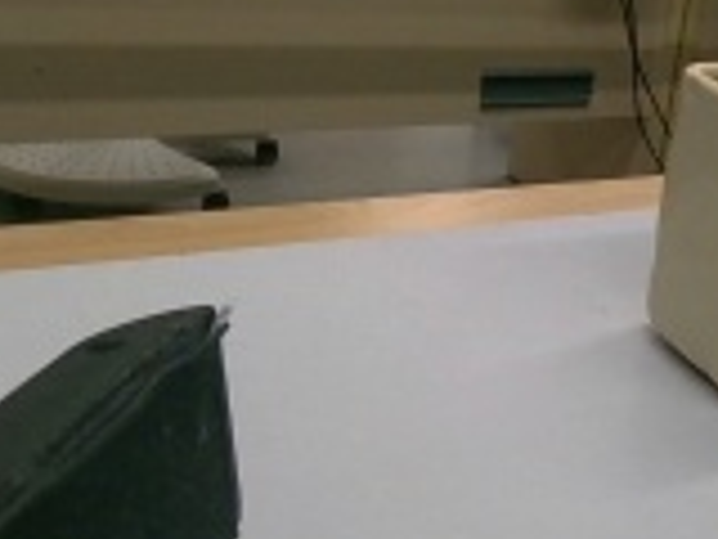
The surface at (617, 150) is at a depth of 1.72 meters.
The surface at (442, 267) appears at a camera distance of 0.43 meters.
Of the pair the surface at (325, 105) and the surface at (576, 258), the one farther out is the surface at (325, 105).
